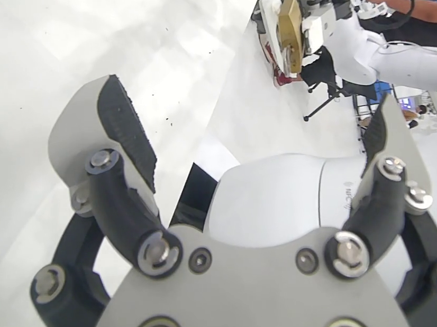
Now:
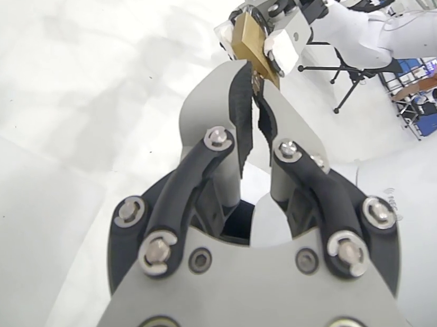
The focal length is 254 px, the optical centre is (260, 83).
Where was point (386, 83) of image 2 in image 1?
[357, 107]
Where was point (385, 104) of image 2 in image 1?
[351, 126]
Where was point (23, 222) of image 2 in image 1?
[35, 119]
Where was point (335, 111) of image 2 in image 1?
[305, 118]
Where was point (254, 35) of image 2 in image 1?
[296, 14]
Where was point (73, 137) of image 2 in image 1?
[92, 59]
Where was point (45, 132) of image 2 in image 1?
[70, 46]
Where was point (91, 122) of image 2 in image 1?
[110, 51]
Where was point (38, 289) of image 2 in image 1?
[33, 183]
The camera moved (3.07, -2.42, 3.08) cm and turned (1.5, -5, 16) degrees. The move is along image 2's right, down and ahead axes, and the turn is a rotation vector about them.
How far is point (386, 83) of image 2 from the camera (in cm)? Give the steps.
Same point in image 1: (357, 107)
Lens distortion: small
With the camera's turn undone = (357, 107) rotated by (-1.5, 5, -16) degrees = (387, 83)
Shift in x = 387 − 386 = 1 px, too small to triangulate
Estimated depth ≈ 500.3 cm
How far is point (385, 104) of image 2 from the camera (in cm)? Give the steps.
Same point in image 1: (351, 126)
Lens distortion: small
With the camera's turn undone = (351, 126) rotated by (-1.5, 5, -16) degrees = (387, 103)
Shift in x = 387 − 385 = 2 px, too small to triangulate
Estimated depth ≈ 475.3 cm
